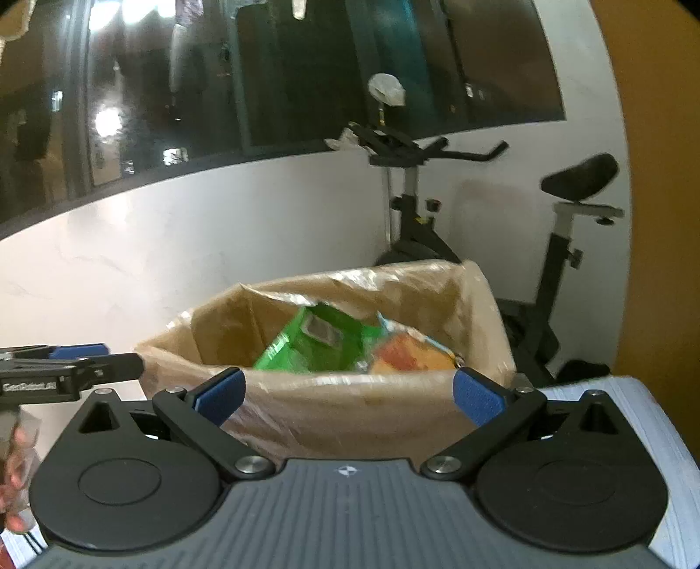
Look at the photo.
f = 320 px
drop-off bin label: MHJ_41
(1) Determine the distance from the box at pixel (350, 411) to the orange bag at pixel (411, 355). Roughly is fine. Spell it out.
Solution: eleven centimetres
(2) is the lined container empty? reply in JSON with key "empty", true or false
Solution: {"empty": false}
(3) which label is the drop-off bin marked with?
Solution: The drop-off bin is labelled MHJ_41.
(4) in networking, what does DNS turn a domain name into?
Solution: an IP address
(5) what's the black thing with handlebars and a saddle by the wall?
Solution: an exercise bike
(6) Range to the spot at pixel (439, 166)? Roughly is fine. Spell it out.
Solution: one hundred thirty-four centimetres
(7) Estimate the camera's range to the spot at pixel (589, 395). Roughly is fine. Spell it out.
Solution: seven centimetres
(8) From where this photo was taken, how far away is the orange bag at pixel (411, 355)? Roughly is fine. Spell it out.
Solution: twenty-six centimetres
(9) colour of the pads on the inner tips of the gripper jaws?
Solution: dark blue
